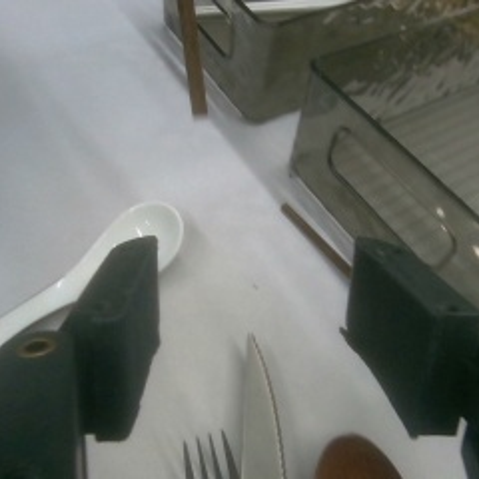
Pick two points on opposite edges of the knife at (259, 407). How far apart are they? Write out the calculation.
Actual span ≈ 1.4 cm
Edges: (244, 407), (276, 407)
Apparent span = 276 - 244 = 32 px
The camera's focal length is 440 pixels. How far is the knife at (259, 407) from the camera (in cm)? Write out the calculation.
Distance = focal length * actual span / apparent span = 440 * 1.4 / 32 = 19.2 cm
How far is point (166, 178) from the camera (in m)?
0.280
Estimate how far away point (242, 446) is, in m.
0.183
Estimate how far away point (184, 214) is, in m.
0.264
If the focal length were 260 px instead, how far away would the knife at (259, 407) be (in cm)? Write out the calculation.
Distance = focal length * actual span / apparent span = 260 * 1.4 / 32 = 11.4 cm
